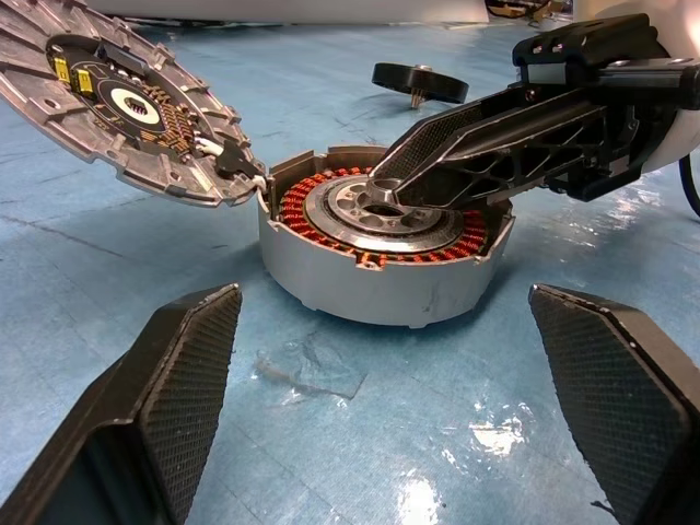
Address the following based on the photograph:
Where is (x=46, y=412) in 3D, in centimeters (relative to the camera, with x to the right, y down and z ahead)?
(-8.6, 4.1, 12.0)

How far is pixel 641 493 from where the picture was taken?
0.07m

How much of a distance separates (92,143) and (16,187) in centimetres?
15.7

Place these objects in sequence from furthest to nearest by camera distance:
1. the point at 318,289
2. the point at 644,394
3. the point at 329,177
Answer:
1. the point at 329,177
2. the point at 318,289
3. the point at 644,394

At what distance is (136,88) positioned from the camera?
144 millimetres

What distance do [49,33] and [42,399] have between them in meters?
0.10

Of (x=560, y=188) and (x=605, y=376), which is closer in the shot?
(x=605, y=376)

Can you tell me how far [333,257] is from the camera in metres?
0.14

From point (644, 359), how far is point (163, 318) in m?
0.08

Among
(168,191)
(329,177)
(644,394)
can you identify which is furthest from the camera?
(329,177)

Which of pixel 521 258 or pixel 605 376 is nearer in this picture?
pixel 605 376

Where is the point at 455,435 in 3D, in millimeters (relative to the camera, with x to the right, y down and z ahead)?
(32, 51, 130)

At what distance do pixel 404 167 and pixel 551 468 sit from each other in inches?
4.24

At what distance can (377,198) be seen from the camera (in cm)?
15.6

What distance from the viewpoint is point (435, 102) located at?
1.399ft

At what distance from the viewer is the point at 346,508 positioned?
0.359ft

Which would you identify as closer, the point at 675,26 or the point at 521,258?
the point at 675,26

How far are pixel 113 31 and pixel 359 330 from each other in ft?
0.46

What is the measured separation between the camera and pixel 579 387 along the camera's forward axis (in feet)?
0.27

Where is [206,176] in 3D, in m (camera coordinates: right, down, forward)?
(-0.046, -0.029, 0.136)

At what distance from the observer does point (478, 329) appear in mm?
170

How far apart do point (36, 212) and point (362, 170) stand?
15.5cm

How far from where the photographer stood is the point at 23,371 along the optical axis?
0.13m
